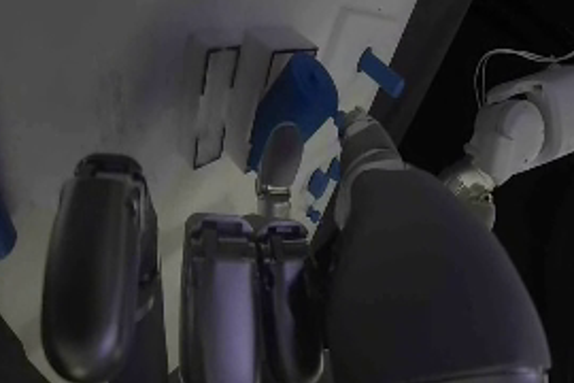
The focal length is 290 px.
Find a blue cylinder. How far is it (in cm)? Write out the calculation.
Location: (305, 92)
Opposite edges: (251, 148), (326, 73)
Span in the image = sqrt((326 - 251)^2 + (148 - 73)^2) = 106 px
Actual span: about 5.6 cm
Distance from the camera = focal length * actual span / span in the image = 290 * 5.6 / 106 = 15.3 cm
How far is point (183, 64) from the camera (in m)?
0.12
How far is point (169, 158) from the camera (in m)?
0.14
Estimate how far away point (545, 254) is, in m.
0.86
